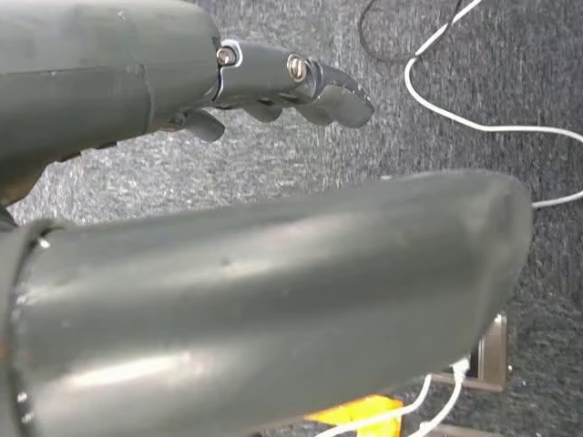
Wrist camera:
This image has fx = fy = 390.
Can you tell me which is farther away, pixel column 560, row 199 or pixel column 275, row 146?
Pixel column 275, row 146.
what depth is pixel column 466, row 420 at
No need to be exact.
45 cm.
Which is nearer in depth, pixel column 536, row 300 or pixel column 393, row 95?
Pixel column 536, row 300.
What distance is pixel column 553, row 161 from the camera at? No need to be exact.
48 cm.
